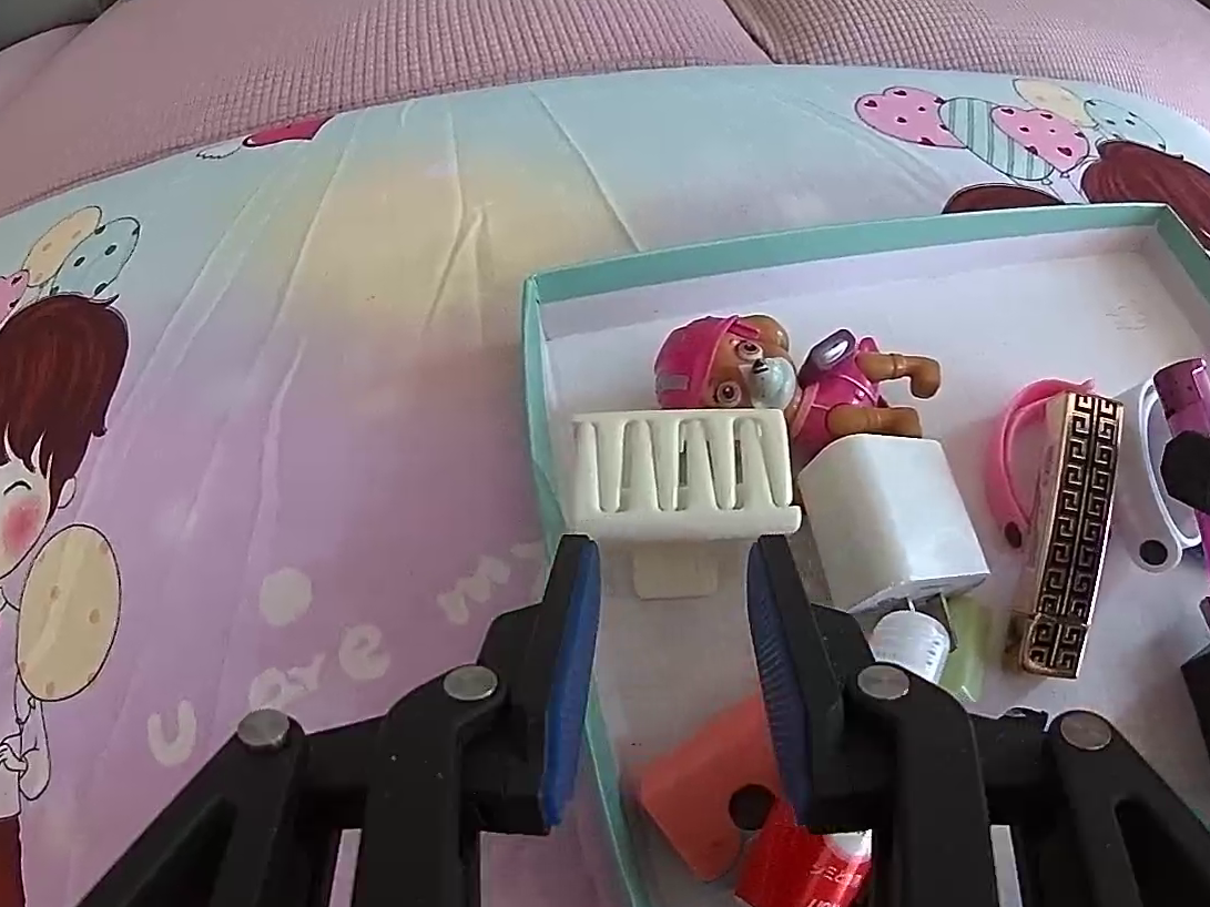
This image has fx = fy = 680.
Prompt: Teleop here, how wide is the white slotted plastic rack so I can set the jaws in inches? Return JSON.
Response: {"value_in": 2.0}

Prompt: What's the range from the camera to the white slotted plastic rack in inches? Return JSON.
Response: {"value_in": 6.0}

